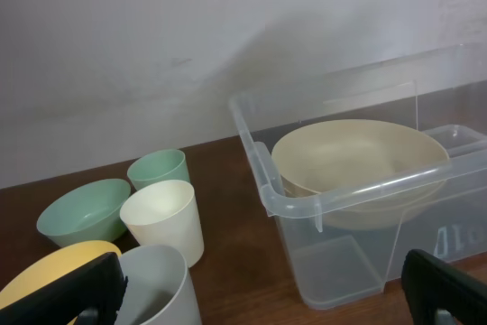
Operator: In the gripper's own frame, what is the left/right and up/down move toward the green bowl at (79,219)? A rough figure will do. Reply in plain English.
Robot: The sideways and vertical offset from the gripper's axis to the green bowl at (79,219) is 28 cm left and 19 cm down.
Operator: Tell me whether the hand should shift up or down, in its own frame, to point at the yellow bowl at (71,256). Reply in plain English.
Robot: For pointing at the yellow bowl at (71,256), the required vertical shift in the gripper frame is down.
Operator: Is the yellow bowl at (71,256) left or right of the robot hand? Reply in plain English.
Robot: Left!
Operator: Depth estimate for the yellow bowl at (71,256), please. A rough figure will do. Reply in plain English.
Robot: The camera is 32 cm from the yellow bowl at (71,256).
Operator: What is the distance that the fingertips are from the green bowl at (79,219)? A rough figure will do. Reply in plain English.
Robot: Looks like 44 cm.
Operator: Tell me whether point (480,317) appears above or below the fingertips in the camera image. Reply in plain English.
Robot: In the camera image, point (480,317) is below the fingertips.
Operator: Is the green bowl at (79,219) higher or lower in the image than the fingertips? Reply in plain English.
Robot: In the image, the green bowl at (79,219) appears higher than the fingertips.
